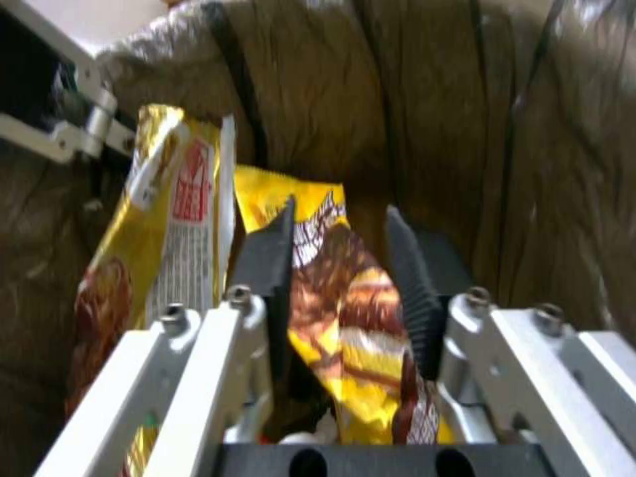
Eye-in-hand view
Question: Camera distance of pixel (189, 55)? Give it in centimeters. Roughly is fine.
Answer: Around 17cm.

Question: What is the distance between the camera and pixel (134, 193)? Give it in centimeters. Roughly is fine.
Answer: 14cm or so.

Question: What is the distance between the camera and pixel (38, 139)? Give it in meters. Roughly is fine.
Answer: Close to 0.13m.

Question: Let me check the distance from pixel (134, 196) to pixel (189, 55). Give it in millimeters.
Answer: Estimated: 68mm.

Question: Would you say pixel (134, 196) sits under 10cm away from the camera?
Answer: no

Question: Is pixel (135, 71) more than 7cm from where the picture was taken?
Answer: yes

